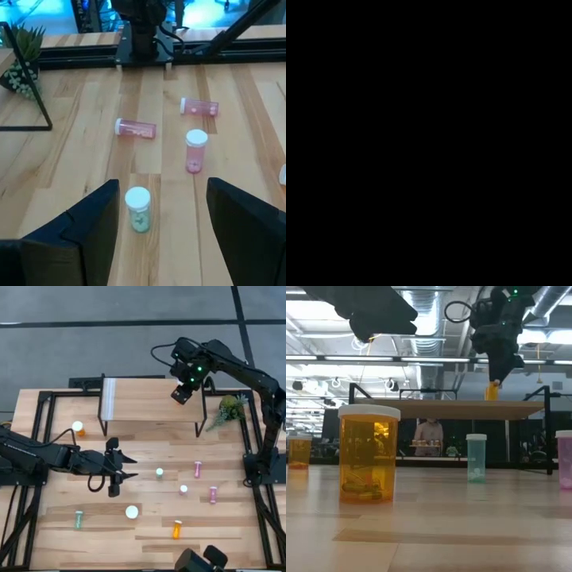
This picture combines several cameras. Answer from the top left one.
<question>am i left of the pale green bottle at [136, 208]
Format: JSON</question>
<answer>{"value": false}</answer>
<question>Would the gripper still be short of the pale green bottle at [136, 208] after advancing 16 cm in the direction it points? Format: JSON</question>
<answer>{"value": false}</answer>
